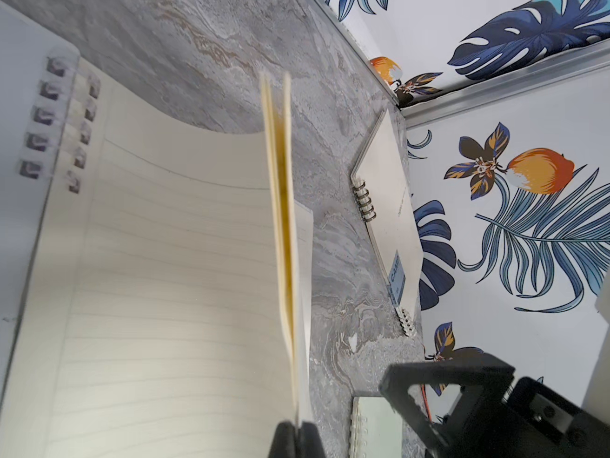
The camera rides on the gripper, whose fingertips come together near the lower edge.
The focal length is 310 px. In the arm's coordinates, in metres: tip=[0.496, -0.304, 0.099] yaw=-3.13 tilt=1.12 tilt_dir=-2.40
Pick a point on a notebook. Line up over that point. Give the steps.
Notebook: pixel (381, 192)
Going straight down, the gripper lands at: (145, 404)
Offset right in the picture: about 0.293 m
Offset up in the picture: about 0.188 m
Picture right, in the arm's axes = (cos(yaw), sin(yaw)) = (cos(-3.13), sin(-3.13)) = (-1.000, -0.012)
Picture up, in the arm's axes = (-sin(yaw), cos(yaw)) = (0.012, -1.000)
Move = offset right * picture right + offset up * picture up = 0.293 * (-1.000, -0.012) + 0.188 * (0.012, -1.000) = (-0.291, -0.192) m
New position = tip + move = (0.496, -0.304) + (-0.291, -0.192) = (0.205, -0.496) m
Distance to move = sqrt((-0.291)^2 + (-0.192)^2) = 0.349 m
Lined up before moving (within 0.02 m)? 0.349 >= 0.02, so no
